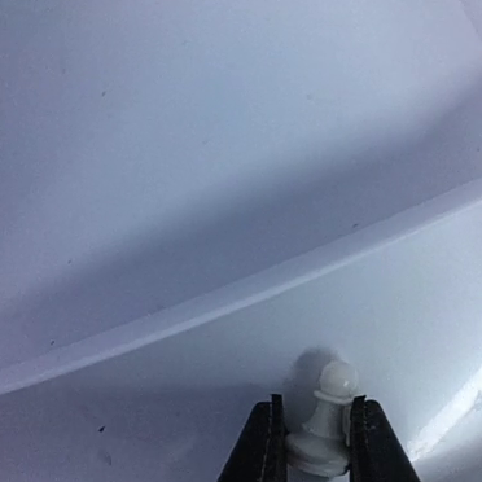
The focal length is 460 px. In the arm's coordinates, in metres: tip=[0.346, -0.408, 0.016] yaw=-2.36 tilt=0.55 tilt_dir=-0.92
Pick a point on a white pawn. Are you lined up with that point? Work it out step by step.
White pawn: pixel (318, 451)
Spot straight below the gripper: (315, 420)
Offset right in the image ≈ -0.001 m
Offset up in the image ≈ -0.004 m
Image right, in the arm's axes = (cos(yaw), sin(yaw)) = (cos(-2.36), sin(-2.36)) = (-0.710, -0.704)
Image up, in the arm's axes = (-sin(yaw), cos(yaw)) = (0.704, -0.710)
Move = offset right × image right + offset up × image up = -0.001 × (-0.710, -0.704) + (-0.004) × (0.704, -0.710) = (-0.002, 0.004) m
Goal = tip + move = (0.346, -0.408) + (-0.002, 0.004) = (0.344, -0.404) m
Length of the move = √((-0.002)² + 0.004²) = 0.004 m
Lined up (within 0.02 m)? 0.004 < 0.02, so yes
